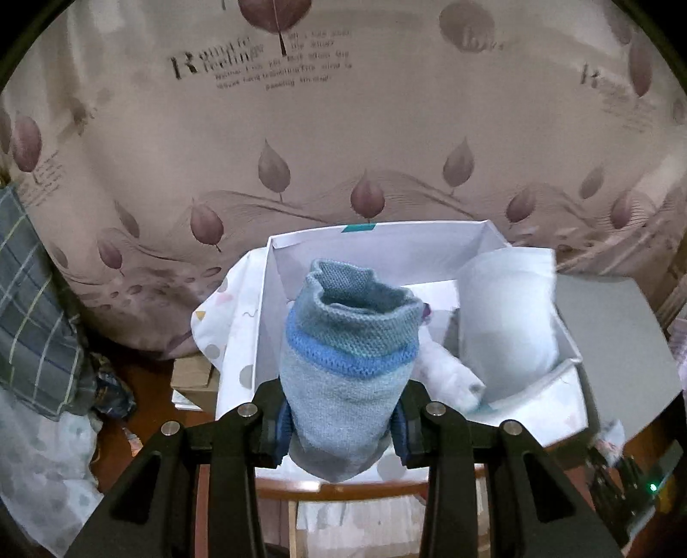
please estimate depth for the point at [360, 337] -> About 66 mm
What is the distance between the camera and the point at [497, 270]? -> About 226 mm
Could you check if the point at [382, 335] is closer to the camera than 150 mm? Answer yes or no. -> Yes
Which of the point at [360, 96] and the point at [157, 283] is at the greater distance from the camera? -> The point at [157, 283]
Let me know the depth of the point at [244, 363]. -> About 310 mm
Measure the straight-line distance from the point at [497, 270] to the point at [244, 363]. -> About 308 mm
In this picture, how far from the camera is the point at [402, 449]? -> About 70 mm
